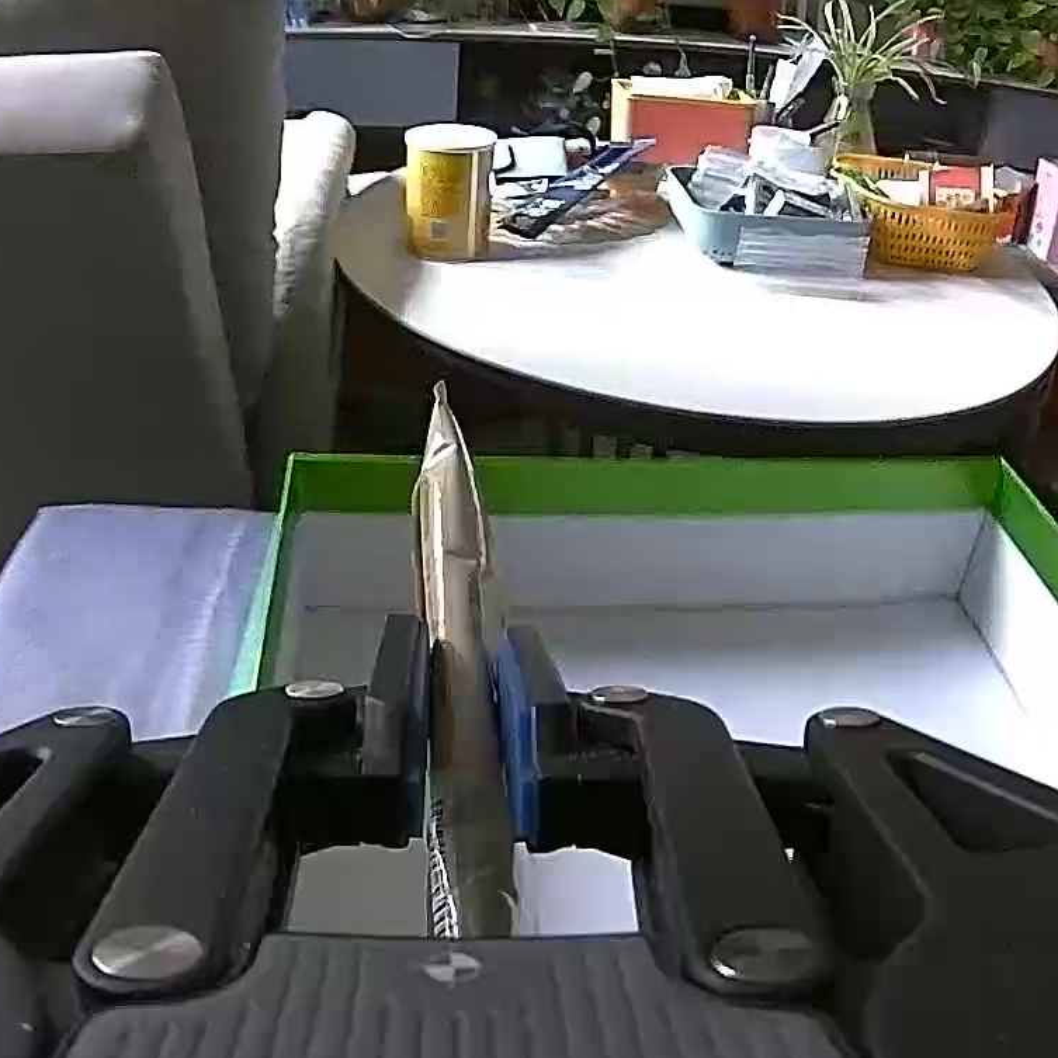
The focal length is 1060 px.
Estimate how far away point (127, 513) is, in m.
0.446
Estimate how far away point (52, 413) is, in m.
0.623
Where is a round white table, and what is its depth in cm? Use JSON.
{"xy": [707, 332], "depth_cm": 87.0}
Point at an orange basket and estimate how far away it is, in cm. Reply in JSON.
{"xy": [932, 226], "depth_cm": 100.4}
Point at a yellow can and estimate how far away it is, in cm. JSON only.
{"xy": [450, 191], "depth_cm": 97.5}
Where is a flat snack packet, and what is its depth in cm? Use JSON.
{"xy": [450, 543], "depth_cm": 15.8}
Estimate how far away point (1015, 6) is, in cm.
229.7
